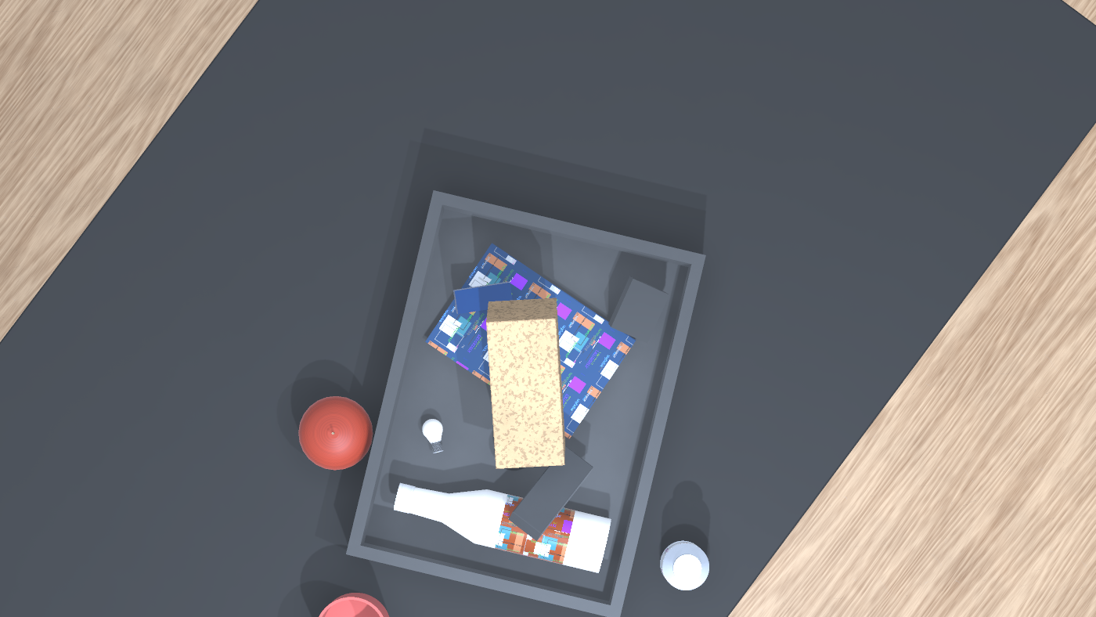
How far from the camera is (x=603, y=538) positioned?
131.25 inches

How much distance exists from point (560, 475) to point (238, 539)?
366 mm

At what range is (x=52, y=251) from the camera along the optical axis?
4111 mm

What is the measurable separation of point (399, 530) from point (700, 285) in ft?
1.39

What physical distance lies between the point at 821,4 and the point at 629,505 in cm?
58.8

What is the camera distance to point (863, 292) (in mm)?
3404

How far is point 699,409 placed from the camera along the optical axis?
3.40 m

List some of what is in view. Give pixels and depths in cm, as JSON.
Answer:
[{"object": "bottle", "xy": [684, 565], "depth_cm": 328.5}]

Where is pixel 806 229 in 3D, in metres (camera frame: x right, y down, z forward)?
(0.283, -0.087, 3.407)

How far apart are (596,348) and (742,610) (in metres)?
0.81

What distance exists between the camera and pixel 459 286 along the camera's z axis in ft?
11.16

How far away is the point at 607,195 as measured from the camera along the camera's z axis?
11.180 ft

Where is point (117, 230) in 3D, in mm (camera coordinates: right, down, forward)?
(-472, -85, 3406)

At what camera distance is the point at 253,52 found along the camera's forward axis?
3.41 m

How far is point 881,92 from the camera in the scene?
134.31 inches
